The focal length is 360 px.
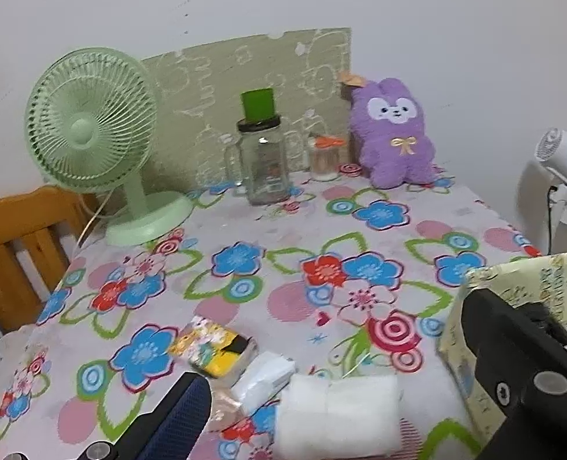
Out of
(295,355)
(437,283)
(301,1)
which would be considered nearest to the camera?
(295,355)

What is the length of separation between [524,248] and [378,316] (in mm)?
240

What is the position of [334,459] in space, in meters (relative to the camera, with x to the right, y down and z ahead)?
(0.030, 0.163, 0.217)

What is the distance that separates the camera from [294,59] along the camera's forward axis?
24.76 inches

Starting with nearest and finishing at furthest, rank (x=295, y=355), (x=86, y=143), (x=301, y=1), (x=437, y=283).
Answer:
(x=295, y=355), (x=437, y=283), (x=86, y=143), (x=301, y=1)

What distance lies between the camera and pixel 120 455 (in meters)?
0.069

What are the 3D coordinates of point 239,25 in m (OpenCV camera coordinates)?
(-0.099, -0.379, 0.589)

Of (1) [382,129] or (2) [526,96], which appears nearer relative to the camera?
(1) [382,129]

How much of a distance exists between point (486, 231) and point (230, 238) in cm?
37.0

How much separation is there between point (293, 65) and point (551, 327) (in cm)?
60.7

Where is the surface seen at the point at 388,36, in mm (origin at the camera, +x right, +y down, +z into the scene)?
(184, -387, 612)

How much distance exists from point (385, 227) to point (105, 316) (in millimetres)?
398

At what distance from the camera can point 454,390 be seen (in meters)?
0.248

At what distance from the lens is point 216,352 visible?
0.987 ft

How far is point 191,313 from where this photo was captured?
1.297 feet

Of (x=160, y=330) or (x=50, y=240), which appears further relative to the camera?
(x=50, y=240)

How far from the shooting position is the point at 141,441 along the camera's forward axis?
0.075m

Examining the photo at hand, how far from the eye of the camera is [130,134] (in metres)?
0.462

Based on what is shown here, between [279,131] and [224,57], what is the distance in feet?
0.674

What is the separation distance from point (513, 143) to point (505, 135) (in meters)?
0.034

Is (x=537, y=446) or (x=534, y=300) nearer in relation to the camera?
(x=537, y=446)

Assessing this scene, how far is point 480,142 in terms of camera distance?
723 mm

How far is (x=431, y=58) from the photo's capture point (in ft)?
2.069
